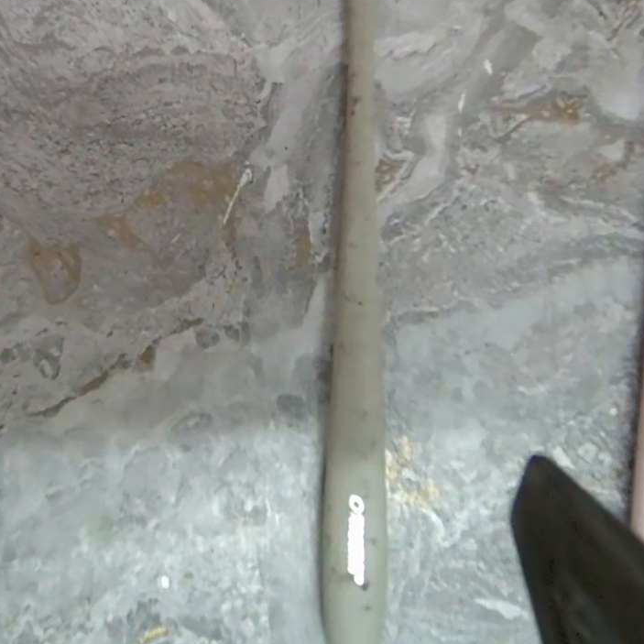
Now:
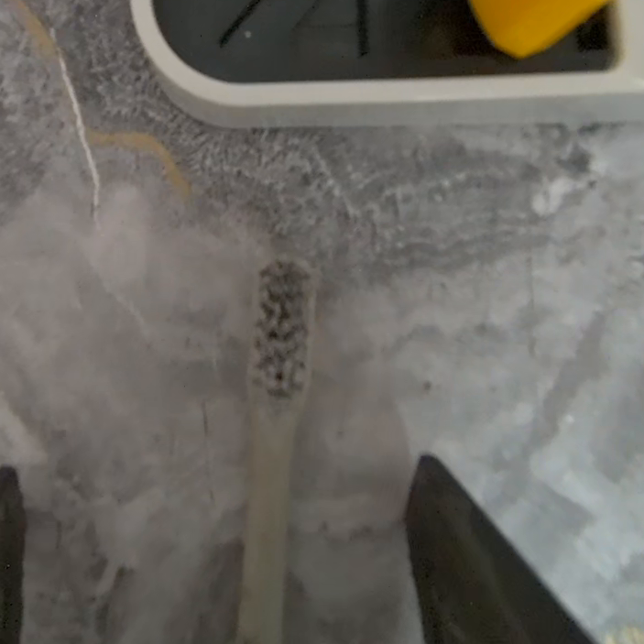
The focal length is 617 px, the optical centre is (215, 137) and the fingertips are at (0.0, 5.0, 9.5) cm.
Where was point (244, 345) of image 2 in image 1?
out of view
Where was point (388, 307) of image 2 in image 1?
out of view
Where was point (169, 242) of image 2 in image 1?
out of view
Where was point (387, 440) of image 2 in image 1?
[424, 2]
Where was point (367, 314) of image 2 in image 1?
out of view
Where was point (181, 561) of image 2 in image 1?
[310, 76]
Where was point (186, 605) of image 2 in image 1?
[313, 100]
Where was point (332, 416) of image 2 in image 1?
out of view
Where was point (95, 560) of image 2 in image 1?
[258, 79]
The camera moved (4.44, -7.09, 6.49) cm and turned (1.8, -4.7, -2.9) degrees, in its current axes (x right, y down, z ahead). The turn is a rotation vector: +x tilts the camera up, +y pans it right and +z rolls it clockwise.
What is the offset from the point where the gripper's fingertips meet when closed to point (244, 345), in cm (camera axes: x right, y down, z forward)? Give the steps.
Match in image 1: out of view, so can't triangulate
Depth ≈ 10.0 cm
Right of the camera ≈ 0.5 cm
Down from the camera ≈ 3.2 cm
From the fingertips = (right, down, depth) - fingertips = (0.5, 3.2, 10.0) - (0.0, 5.0, 9.5) = (0.5, -1.8, 0.5) cm
Between the fingers? maybe
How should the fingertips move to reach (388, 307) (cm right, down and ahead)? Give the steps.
Match in image 1: out of view, so can't triangulate
Depth ≈ 10.0 cm
Right of the camera ≈ 2.8 cm
Down from the camera ≈ 2.6 cm
From the fingertips = (right, down, depth) - fingertips = (2.8, 2.6, 10.0) - (0.0, 5.0, 9.5) = (2.8, -2.4, 0.5) cm
Between the fingers? no
